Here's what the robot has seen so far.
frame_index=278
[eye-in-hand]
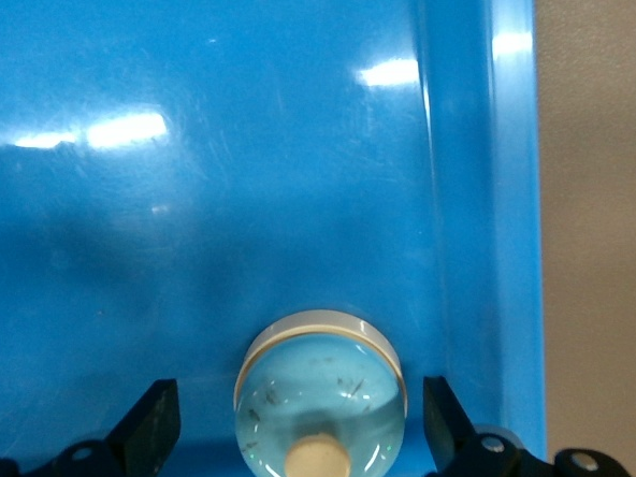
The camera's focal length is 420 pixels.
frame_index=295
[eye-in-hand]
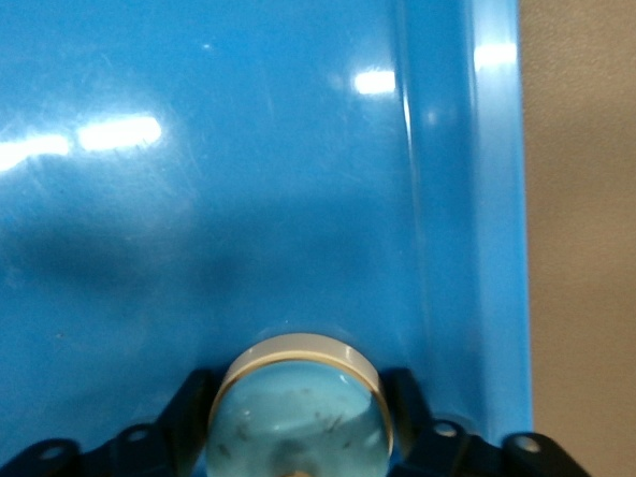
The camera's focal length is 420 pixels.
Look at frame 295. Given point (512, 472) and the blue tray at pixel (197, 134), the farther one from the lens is the blue tray at pixel (197, 134).
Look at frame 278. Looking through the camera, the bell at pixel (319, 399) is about 130 mm away.
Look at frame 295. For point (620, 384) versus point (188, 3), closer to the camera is point (188, 3).
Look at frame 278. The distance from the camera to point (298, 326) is 150 mm.
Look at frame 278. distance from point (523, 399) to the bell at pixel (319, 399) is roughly 66 mm
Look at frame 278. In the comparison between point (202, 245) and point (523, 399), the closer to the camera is point (523, 399).
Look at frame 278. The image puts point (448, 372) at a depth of 160 mm.
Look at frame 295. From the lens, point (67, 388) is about 155 mm away.
